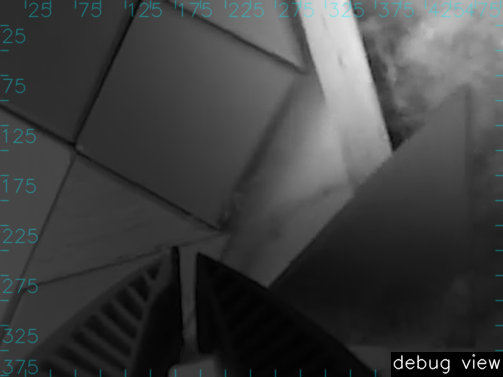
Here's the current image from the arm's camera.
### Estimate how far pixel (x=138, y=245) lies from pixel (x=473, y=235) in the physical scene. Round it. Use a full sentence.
Pixel (x=473, y=235) and pixel (x=138, y=245) sit about 3 inches from each other.

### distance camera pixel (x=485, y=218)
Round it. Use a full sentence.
Pixel (x=485, y=218) is at a depth of 5 inches.

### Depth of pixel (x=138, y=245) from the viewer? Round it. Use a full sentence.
From the lens, pixel (x=138, y=245) is about 5 inches away.

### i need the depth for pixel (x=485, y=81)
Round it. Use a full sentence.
In camera coordinates, pixel (x=485, y=81) has a depth of 5 inches.

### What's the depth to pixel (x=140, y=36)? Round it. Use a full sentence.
From the lens, pixel (x=140, y=36) is about 5 inches away.

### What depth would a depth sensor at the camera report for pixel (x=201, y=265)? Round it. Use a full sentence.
In camera coordinates, pixel (x=201, y=265) has a depth of 5 inches.

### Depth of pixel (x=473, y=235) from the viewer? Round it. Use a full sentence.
From the viewpoint of this photo, pixel (x=473, y=235) is 5 inches away.

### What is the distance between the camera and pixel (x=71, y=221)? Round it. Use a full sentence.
Pixel (x=71, y=221) appears at a camera distance of 5 inches.

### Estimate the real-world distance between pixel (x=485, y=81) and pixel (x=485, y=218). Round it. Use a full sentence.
The distance of pixel (x=485, y=81) from pixel (x=485, y=218) is about 1 inch.

